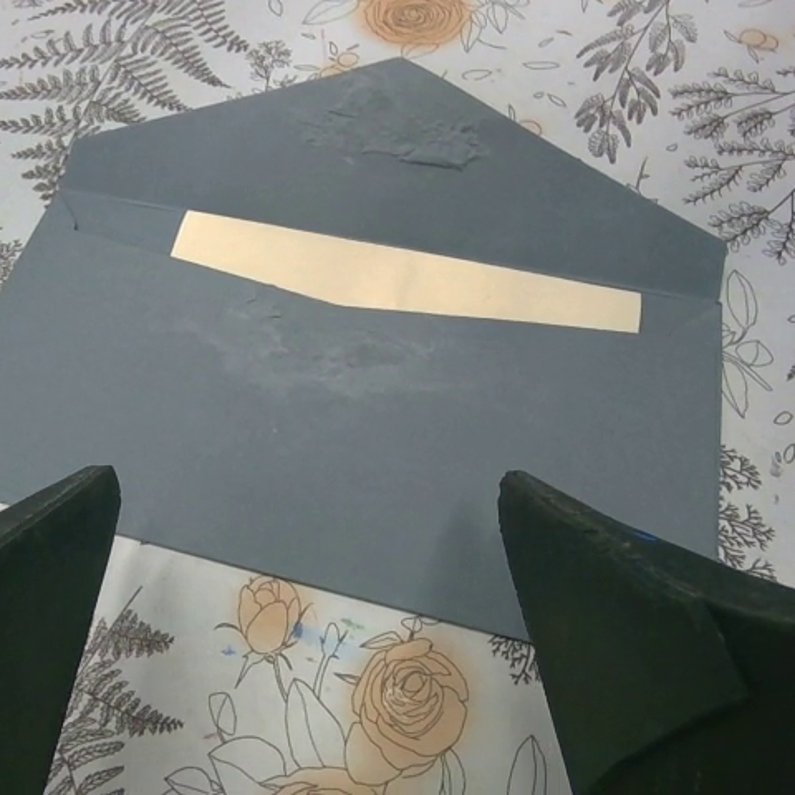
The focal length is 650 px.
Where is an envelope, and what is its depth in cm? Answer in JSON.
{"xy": [310, 418], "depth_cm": 18.4}
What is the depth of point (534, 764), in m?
0.144
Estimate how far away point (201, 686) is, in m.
0.156
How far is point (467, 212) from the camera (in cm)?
20.7
